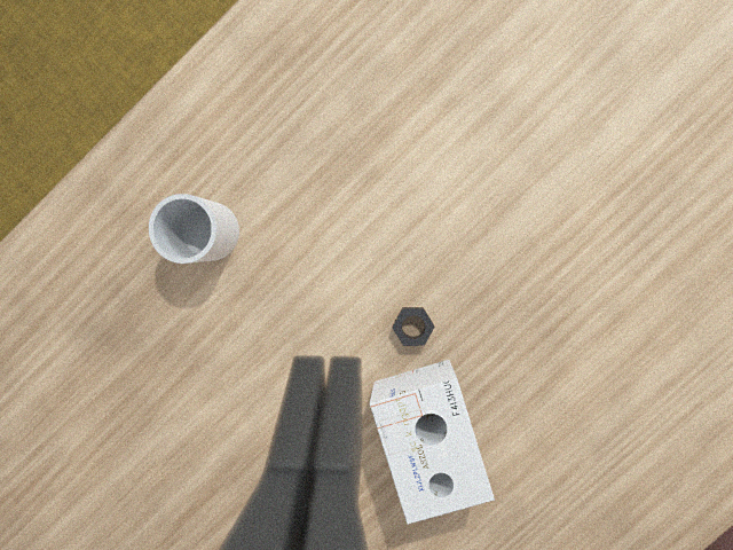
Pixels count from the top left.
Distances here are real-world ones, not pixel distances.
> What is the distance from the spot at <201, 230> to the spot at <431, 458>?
22.2 centimetres
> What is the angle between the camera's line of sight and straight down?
4°
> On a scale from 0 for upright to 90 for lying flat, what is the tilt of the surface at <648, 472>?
90°
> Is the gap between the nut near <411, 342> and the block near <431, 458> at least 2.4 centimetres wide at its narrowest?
No
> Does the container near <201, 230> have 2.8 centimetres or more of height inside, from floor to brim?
Yes
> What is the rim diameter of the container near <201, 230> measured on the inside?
3.8 centimetres
